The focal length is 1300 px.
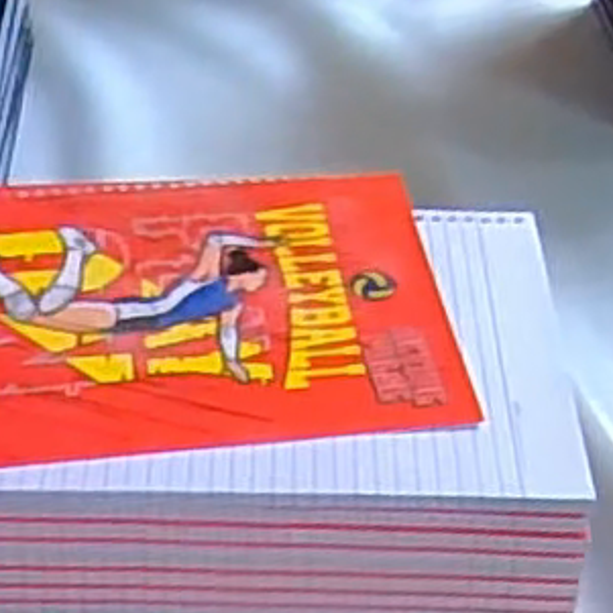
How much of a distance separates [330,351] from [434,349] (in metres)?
0.035

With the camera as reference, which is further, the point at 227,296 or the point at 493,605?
the point at 227,296

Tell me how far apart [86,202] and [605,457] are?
293 mm

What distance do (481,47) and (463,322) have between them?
1.774 ft

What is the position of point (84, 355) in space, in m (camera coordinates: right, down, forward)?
(-0.074, 0.016, 0.435)

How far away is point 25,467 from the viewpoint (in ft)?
1.287

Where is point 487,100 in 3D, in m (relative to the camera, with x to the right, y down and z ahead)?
(0.126, -0.143, 0.905)

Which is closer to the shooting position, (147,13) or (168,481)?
(168,481)

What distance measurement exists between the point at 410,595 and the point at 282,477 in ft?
0.193

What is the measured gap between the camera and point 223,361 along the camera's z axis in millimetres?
434

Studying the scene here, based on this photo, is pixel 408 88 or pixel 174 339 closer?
pixel 174 339

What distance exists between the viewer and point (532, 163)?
851mm

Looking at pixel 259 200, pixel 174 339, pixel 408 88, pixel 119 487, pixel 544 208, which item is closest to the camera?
pixel 119 487

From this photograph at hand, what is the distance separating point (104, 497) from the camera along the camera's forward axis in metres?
0.395

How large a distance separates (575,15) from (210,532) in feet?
2.296

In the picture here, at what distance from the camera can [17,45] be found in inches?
34.87

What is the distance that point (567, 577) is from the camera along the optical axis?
39.9 centimetres

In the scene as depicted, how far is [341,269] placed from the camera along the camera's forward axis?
0.475m

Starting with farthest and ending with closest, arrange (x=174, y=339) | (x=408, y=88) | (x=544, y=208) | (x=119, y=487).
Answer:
(x=408, y=88), (x=544, y=208), (x=174, y=339), (x=119, y=487)

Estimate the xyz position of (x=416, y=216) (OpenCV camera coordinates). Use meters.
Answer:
(0.043, -0.035, 0.504)

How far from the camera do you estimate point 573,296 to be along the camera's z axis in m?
0.740

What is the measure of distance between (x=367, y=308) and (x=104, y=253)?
0.327 feet

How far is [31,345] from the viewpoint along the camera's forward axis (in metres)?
0.440
